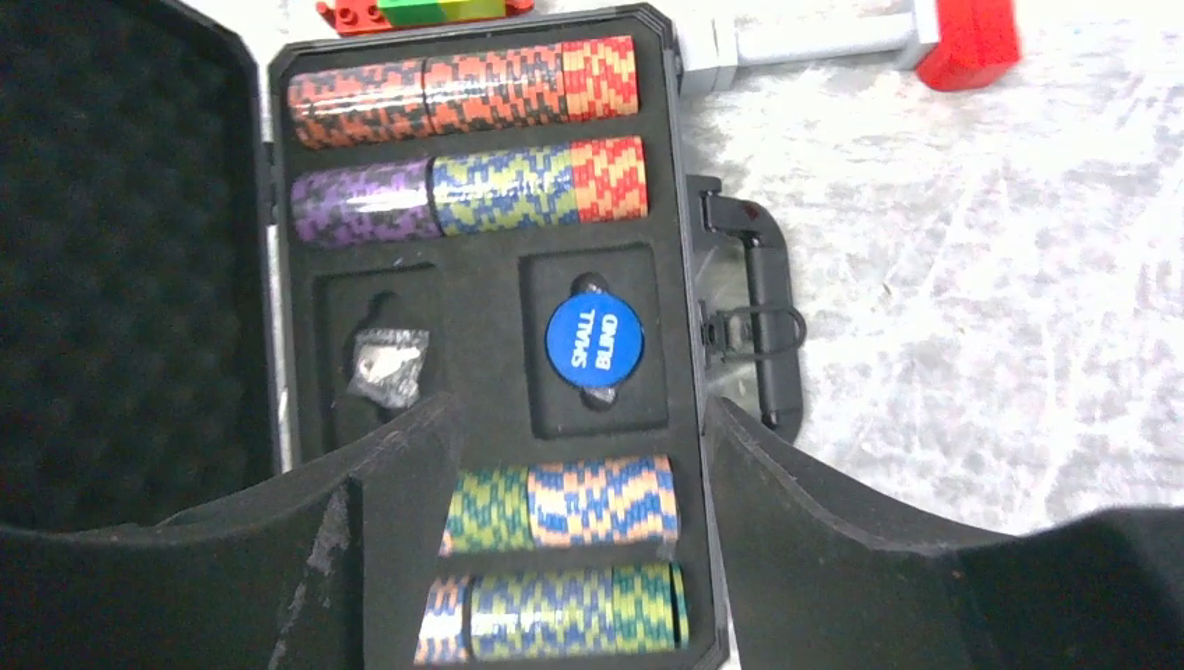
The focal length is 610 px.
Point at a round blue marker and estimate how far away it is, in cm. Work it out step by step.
Pixel: (594, 328)
Endpoints: (546, 339), (642, 339)
Size in the image = 642 − 546 = 96 px
Actual size ≈ 4.9 cm
Distance from the camera = focal length × actual size / size in the image = 610 × 4.9 / 96 = 31.1 cm
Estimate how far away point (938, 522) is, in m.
0.07
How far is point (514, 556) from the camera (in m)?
0.29
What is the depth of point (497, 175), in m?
0.28
